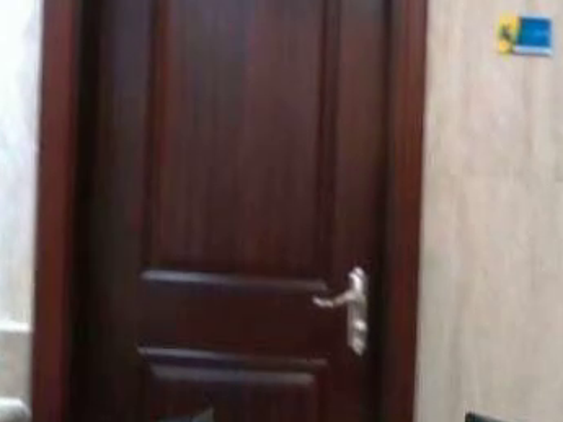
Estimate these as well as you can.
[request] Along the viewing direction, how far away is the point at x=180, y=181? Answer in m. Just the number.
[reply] 1.226
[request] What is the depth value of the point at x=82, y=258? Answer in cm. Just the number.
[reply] 117.5
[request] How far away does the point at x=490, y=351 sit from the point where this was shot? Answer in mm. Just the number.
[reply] 1083
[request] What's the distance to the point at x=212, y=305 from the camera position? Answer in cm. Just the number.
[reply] 120.7
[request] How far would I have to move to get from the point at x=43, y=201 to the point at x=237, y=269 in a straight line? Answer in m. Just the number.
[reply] 0.413
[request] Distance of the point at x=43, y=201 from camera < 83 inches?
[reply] yep
